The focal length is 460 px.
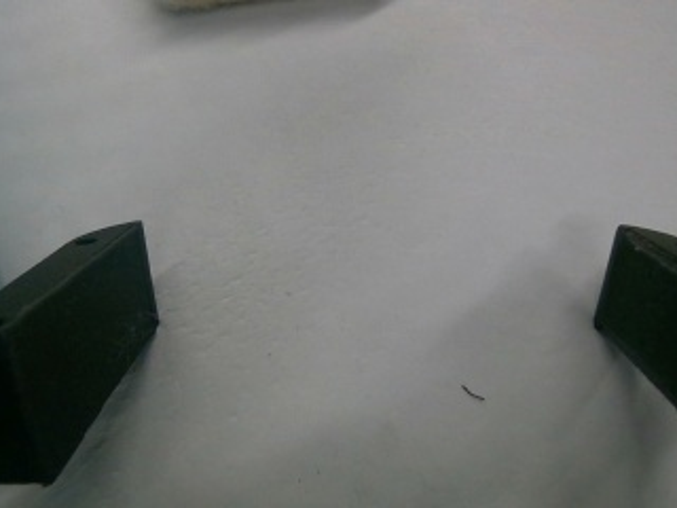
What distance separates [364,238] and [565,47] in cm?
8.4

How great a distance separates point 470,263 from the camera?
0.102 metres

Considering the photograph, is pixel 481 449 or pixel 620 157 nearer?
pixel 481 449

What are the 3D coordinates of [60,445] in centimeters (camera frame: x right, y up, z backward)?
(-3.8, -2.6, -6.3)

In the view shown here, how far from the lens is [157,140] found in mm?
114

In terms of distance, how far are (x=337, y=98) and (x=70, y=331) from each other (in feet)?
0.276

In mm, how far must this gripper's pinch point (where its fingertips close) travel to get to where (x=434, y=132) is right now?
36

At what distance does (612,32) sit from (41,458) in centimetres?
16.5

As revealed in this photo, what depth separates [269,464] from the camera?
86 mm

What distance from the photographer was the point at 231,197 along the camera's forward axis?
0.108m

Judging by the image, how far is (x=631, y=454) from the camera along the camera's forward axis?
8.6cm

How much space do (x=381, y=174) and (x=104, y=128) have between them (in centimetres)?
7.0

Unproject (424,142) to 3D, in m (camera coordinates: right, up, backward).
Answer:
(0.022, 0.028, -0.115)

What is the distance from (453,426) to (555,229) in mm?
51

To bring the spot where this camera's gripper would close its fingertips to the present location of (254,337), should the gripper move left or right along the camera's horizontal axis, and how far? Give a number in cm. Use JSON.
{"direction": "left", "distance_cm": 2.9}

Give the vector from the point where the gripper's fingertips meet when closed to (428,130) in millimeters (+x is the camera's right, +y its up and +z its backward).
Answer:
(11, 34, -5)

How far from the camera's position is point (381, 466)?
0.085m

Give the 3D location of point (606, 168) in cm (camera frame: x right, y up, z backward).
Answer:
(6.7, 2.1, -11.3)

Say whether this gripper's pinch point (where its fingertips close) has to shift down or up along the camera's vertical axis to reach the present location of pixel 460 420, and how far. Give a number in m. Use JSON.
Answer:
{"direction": "down", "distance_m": 0.030}

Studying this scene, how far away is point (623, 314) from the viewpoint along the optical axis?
2.94 inches

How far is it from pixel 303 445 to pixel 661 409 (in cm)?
7.1

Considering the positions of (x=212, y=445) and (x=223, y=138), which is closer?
(x=212, y=445)

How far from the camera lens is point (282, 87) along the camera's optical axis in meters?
0.121

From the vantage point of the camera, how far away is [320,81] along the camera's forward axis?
0.402 ft

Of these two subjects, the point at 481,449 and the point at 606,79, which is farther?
the point at 606,79
